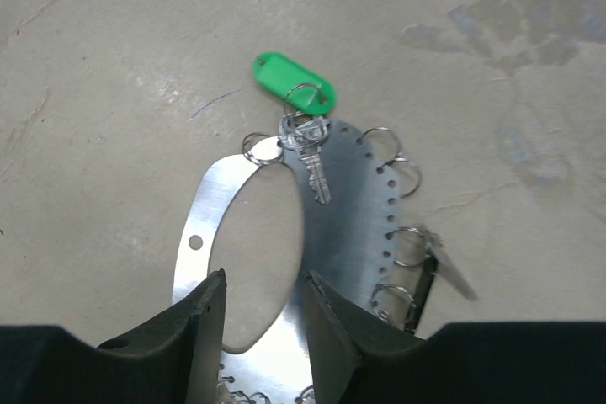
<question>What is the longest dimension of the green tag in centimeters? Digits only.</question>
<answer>5.0</answer>
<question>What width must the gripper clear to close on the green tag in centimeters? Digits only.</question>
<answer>2.1</answer>
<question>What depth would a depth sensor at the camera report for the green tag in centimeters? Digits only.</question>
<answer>19.7</answer>
